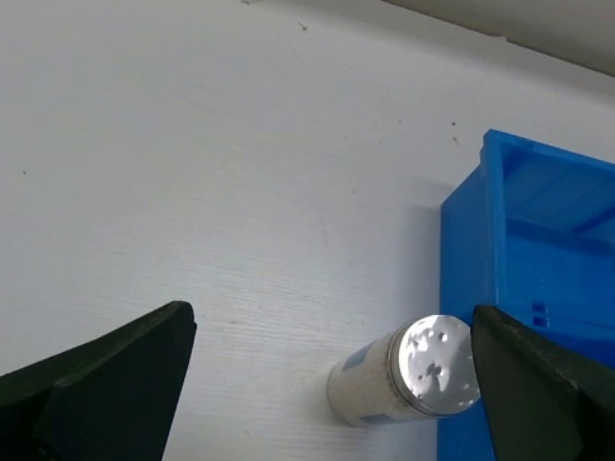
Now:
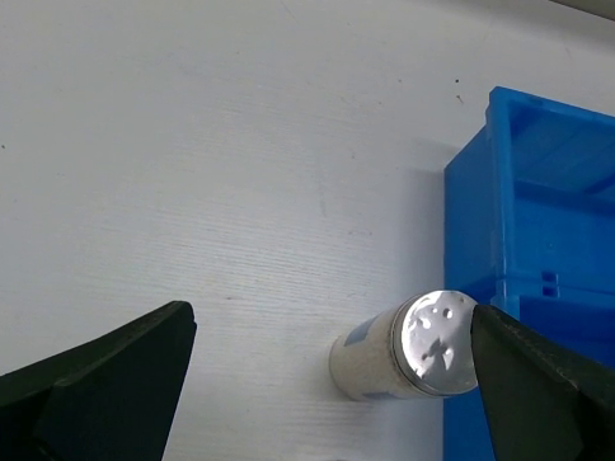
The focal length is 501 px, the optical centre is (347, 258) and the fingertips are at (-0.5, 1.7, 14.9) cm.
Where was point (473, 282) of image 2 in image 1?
[467, 312]
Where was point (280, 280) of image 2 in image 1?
[281, 306]
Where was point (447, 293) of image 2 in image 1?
[443, 318]
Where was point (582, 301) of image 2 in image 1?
[571, 332]
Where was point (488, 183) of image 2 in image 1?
[482, 218]
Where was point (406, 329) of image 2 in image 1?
[404, 350]
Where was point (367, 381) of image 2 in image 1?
[364, 404]
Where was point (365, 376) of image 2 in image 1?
[362, 399]
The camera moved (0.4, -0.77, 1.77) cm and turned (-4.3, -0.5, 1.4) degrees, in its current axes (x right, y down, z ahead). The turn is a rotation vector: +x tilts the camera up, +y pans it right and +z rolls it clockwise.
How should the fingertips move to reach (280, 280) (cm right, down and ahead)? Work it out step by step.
In image 1: (281, 306)
Lens distortion: small
With the camera's turn undone = (281, 306) rotated by (4.3, 0.5, -1.4) degrees = (286, 270)
Parallax in y = 270 - 280 = -10 px
Pixels from centre = 270 - 258 = 12 px
Depth = (focal length * move down - pixels from centre * move ahead) / parallax = (501 * (-0.77) - 12 * 1.77) / (-10) = (-385.77 - 21.24) / (-10) = -407.01 / (-10) = 40.7 cm
Right of the camera = (x - centre x) * depth / focal length = (280 - 347) * 40.7 / 501 = -5.4 cm
Down from the camera = (y - centre y) * depth / focal length = (280 - 258) * 40.7 / 501 = 1.8 cm
Offset = (right, down, depth) - fingertips = (-5.4, 1.8, 40.7) - (-0.5, 1.7, 14.9) = (-4.9, 0.1, 25.8) cm
Between the fingers? no
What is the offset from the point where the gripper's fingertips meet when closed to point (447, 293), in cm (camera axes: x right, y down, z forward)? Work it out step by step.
In image 1: (443, 318)
Lens distortion: small
With the camera's turn undone = (443, 318) rotated by (4.3, 0.5, -1.4) degrees = (448, 278)
Parallax in y = 278 - 293 = -15 px
Pixels from centre = 278 - 258 = 20 px
Depth = (focal length * move down - pixels from centre * move ahead) / parallax = (501 * (-0.77) - 20 * 1.77) / (-15) = (-385.77 - 35.4) / (-15) = -421.17 / (-15) = 28.1 cm
Right of the camera = (x - centre x) * depth / focal length = (447 - 347) * 28.1 / 501 = 5.6 cm
Down from the camera = (y - centre y) * depth / focal length = (293 - 258) * 28.1 / 501 = 2.0 cm
Offset = (right, down, depth) - fingertips = (5.6, 2.0, 28.1) - (-0.5, 1.7, 14.9) = (6.1, 0.3, 13.2) cm
Between the fingers? no
